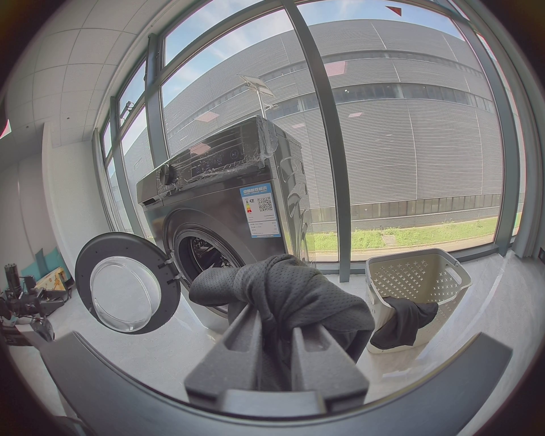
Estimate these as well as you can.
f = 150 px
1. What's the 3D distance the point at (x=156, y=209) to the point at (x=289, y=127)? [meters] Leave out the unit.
0.833
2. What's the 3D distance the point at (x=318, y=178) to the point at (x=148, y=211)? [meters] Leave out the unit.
0.876
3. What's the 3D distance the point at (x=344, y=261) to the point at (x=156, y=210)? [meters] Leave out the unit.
0.965
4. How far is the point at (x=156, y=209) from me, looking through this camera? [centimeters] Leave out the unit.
43.9
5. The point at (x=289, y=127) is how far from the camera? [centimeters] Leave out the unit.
82.4
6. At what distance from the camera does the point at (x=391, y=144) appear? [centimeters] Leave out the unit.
60.6
